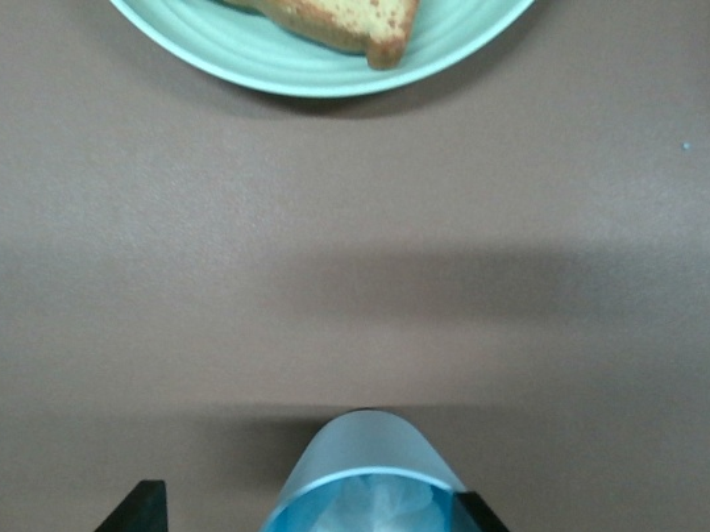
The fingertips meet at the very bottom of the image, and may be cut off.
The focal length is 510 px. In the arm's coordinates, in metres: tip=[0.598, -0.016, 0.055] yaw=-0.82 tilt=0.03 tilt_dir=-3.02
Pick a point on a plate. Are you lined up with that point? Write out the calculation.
Plate: at (235, 45)
Going straight down, the gripper lands at: (316, 477)
Offset right in the picture ≈ -0.029 m
Offset up in the picture ≈ 0.164 m
Picture right, in the arm's axes = (cos(yaw), sin(yaw)) = (cos(-0.82), sin(-0.82)) = (0.682, -0.731)
Picture up, in the arm's axes = (-sin(yaw), cos(yaw)) = (0.731, 0.682)
Move = offset right × picture right + offset up × picture up = -0.029 × (0.682, -0.731) + 0.164 × (0.731, 0.682) = (0.100, 0.133) m
Goal = tip + move = (0.598, -0.016) + (0.100, 0.133) = (0.698, 0.117) m
Distance to move = √(0.100² + 0.133²) = 0.166 m
Lined up (within 0.02 m)? 0.166 ≥ 0.02, so no
